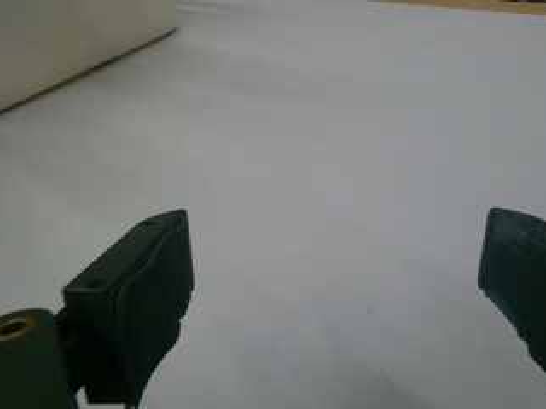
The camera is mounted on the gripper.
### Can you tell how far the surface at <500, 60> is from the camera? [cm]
around 27.4 cm

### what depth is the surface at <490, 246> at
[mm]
around 88 mm

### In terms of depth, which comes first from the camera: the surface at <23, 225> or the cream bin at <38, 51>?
the surface at <23, 225>

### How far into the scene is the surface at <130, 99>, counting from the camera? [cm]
around 32.2 cm

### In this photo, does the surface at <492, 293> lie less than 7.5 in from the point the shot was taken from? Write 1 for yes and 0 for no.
1

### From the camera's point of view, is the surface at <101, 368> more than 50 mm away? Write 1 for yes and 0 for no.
1

